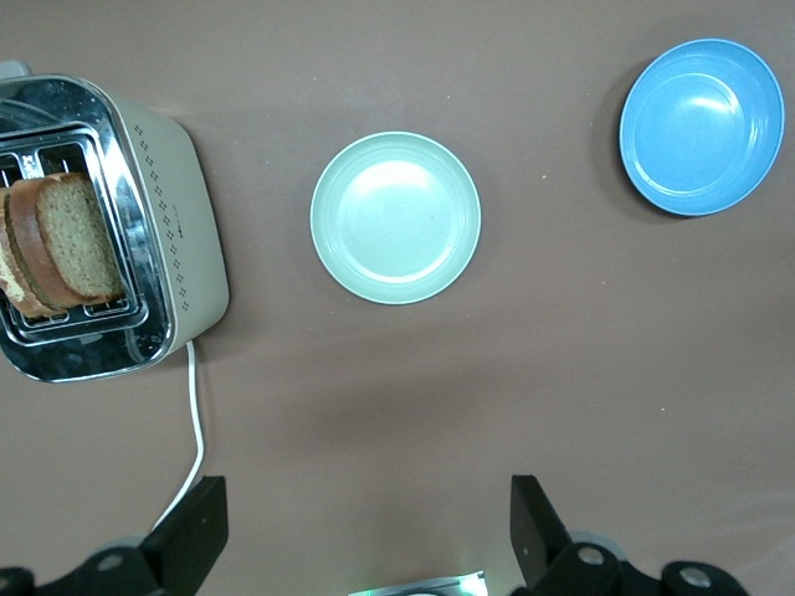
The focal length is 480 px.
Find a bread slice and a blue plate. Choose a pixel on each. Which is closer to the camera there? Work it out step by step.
Bread slice: at (56, 214), depth ≈ 36.8 cm
Blue plate: at (702, 118), depth ≈ 57.3 cm
Comparison: 36.8 < 57.3
Closer: bread slice
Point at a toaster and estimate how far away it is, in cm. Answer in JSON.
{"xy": [62, 124], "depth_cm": 37.8}
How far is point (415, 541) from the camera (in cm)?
66.4
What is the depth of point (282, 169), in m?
0.567
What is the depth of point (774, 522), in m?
0.685
